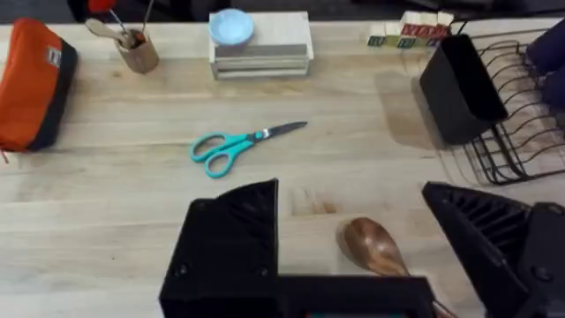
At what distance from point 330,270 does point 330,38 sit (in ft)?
1.478

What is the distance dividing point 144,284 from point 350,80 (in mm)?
497

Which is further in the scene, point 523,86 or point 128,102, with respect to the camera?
point 523,86

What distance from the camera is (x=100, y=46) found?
2.037ft

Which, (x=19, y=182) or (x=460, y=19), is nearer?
(x=19, y=182)

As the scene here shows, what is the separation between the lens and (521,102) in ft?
2.039

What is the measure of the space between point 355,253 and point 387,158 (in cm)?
18.0

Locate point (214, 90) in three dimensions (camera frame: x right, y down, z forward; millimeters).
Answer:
(-122, -133, 597)

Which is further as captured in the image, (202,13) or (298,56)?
(202,13)

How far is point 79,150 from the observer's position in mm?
541

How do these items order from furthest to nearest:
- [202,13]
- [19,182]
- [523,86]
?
[202,13] → [523,86] → [19,182]

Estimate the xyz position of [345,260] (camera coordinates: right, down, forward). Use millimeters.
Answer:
(102, 152, 498)

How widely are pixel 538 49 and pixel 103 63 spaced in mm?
825

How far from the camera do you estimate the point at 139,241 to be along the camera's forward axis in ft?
1.617

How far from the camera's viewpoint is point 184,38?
25.13 inches

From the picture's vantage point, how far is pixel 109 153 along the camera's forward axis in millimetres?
541

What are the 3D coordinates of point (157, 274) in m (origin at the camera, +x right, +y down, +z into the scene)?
(-0.182, 0.166, 0.477)

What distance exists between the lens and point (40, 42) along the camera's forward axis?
1.769 feet

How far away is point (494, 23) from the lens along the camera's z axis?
0.689m

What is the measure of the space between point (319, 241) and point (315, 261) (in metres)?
0.031

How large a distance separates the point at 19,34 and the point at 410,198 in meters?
0.683

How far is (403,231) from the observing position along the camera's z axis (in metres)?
0.519

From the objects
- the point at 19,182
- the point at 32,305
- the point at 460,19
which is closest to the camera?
the point at 32,305
